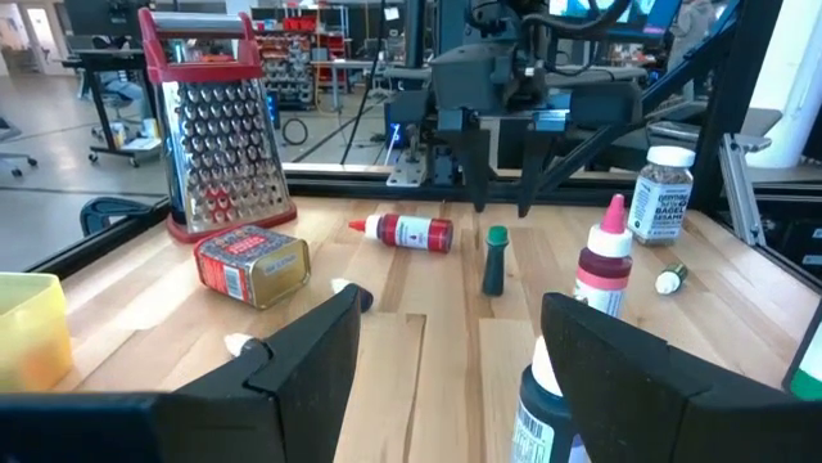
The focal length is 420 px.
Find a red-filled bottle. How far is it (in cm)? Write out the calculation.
Location: (604, 270)
Endpoints: (584, 248), (631, 259)
Size in the image = √((631 - 584)² + (259 - 248)²) = 48 px
Real size ≈ 3.1 cm
Distance from the camera = focal length × real size / size in the image = 420 × 3.1 / 48 = 27.1 cm
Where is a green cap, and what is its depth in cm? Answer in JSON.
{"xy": [497, 232], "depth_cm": 36.5}
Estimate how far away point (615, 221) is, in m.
0.276
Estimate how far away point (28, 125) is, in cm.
400.3
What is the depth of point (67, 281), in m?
0.406
